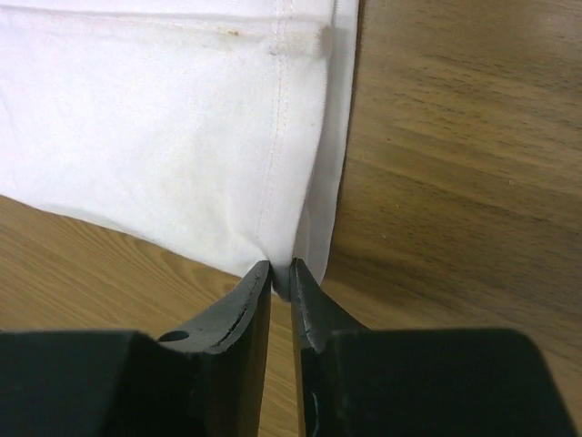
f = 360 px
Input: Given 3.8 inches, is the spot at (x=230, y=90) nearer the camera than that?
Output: nope
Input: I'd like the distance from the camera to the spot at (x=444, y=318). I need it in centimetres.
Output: 14.4 centimetres or so.
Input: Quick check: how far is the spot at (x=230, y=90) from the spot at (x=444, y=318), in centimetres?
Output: Best guess: 12.4 centimetres.
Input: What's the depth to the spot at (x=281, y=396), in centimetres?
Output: I'd estimate 20.6 centimetres.
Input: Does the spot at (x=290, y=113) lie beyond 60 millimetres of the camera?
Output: yep
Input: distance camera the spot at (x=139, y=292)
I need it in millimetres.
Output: Around 224 millimetres.
